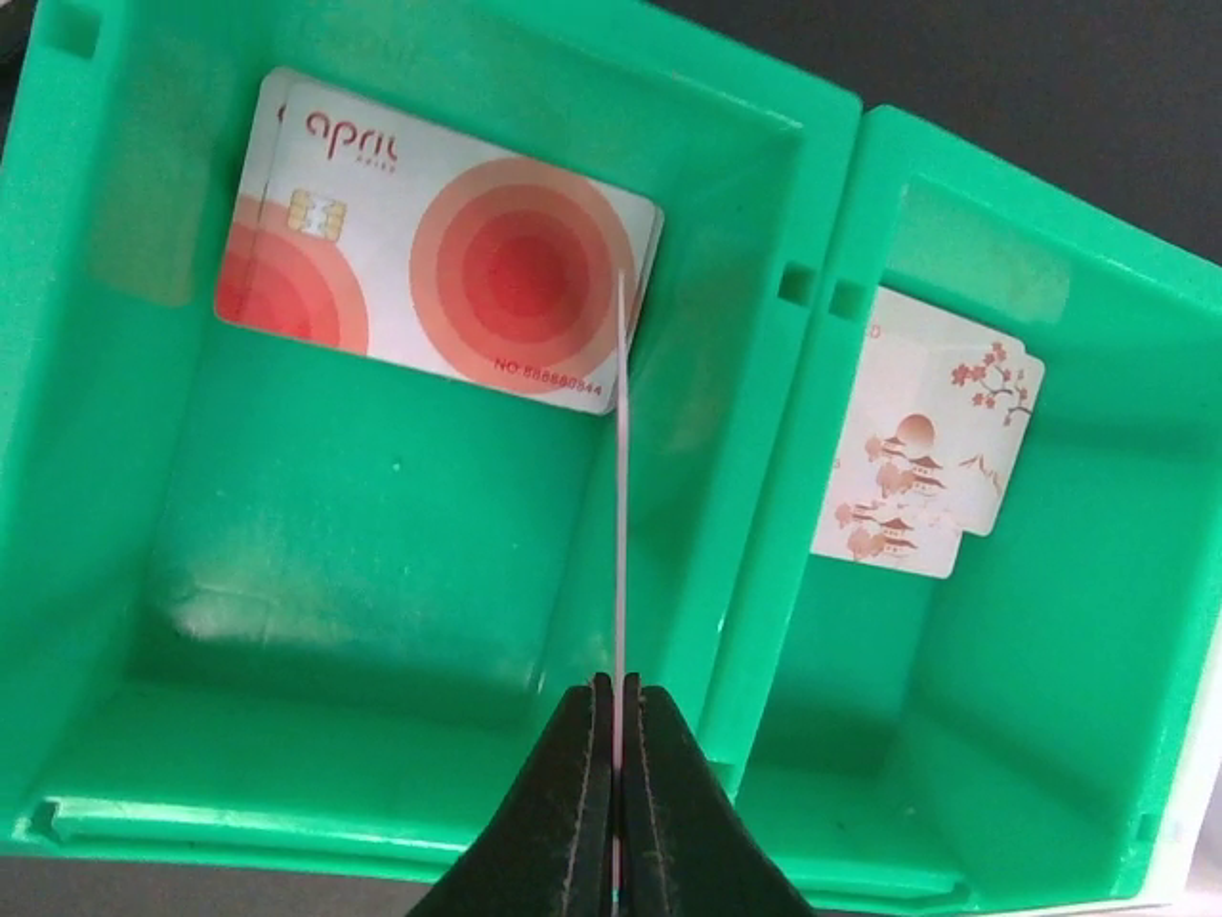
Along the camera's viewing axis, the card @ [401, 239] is 16.2 centimeters out.
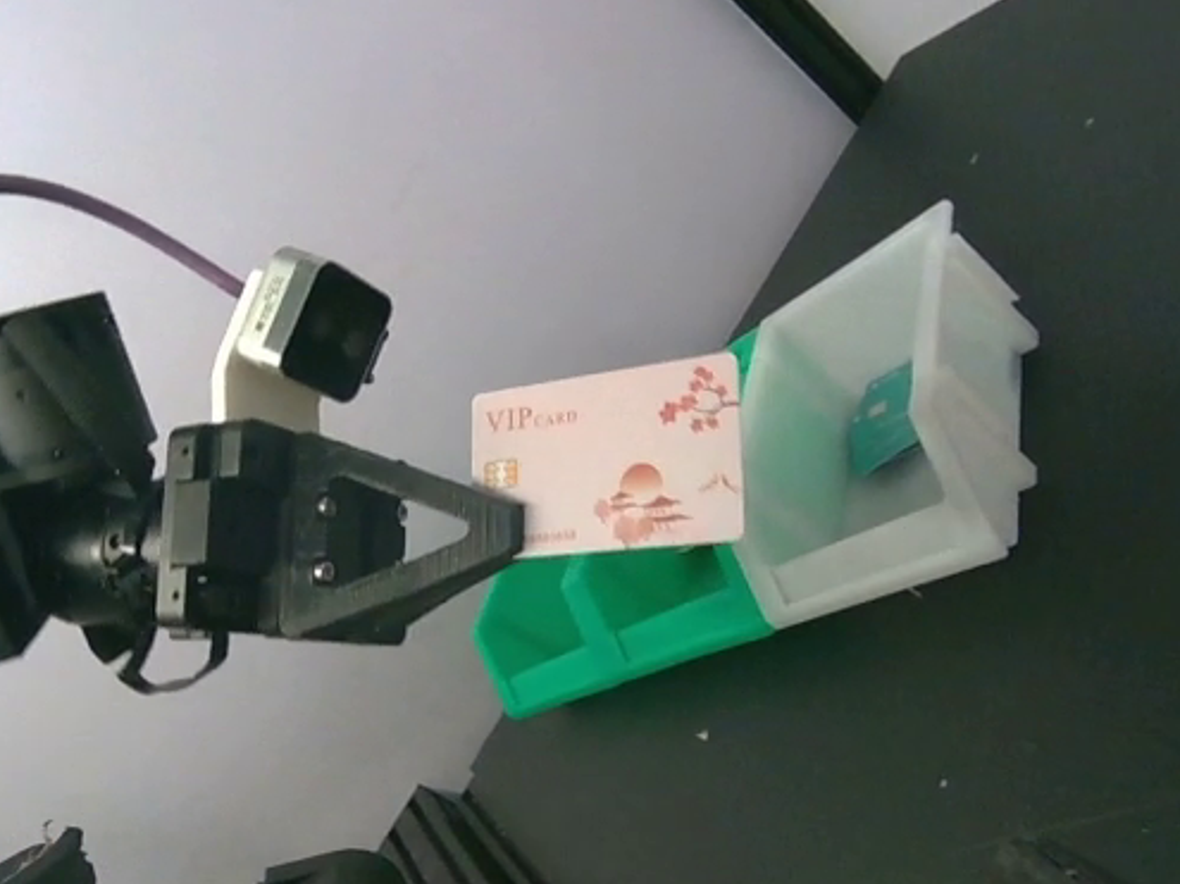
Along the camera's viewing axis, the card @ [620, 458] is 27.1 centimeters out.
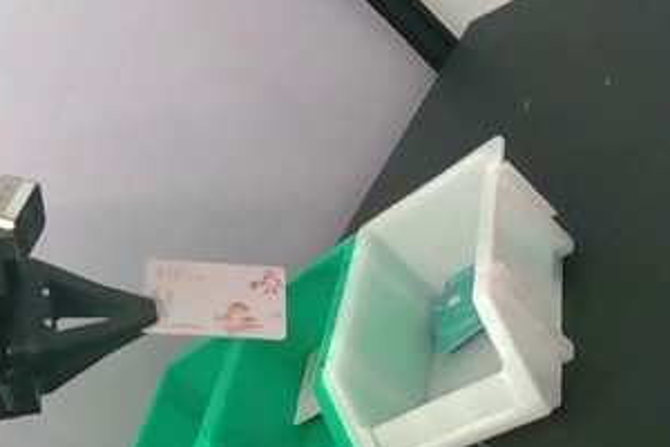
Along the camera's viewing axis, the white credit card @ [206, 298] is 52.3 centimeters out.
